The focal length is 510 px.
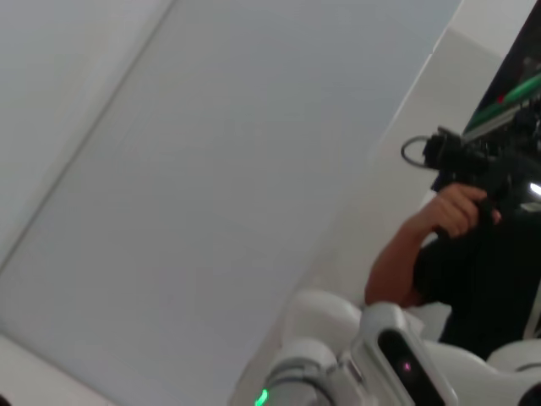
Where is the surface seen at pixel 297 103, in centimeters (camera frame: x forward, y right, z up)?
(73.0, 4.6, 14.4)

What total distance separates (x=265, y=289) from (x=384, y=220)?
663mm

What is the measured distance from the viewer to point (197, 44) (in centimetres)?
71.7

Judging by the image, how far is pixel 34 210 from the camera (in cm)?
71.0

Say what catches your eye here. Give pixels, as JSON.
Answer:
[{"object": "person", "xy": [439, 220]}]

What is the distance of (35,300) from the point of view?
719 millimetres

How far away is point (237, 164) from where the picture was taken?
28.60 inches

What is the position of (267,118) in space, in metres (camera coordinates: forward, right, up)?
(0.728, 0.004, 0.122)

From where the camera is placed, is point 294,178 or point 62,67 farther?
point 294,178

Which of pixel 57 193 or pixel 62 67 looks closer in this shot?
pixel 62 67

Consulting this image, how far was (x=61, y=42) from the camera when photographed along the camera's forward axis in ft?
1.803

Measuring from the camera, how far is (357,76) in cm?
73.4

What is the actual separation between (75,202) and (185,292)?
196 millimetres

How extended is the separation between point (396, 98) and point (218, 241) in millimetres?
326

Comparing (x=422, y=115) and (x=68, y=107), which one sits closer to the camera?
(x=68, y=107)

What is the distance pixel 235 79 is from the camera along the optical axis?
28.46 inches

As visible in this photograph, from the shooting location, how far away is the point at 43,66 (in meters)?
0.546

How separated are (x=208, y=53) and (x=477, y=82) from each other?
0.788 m
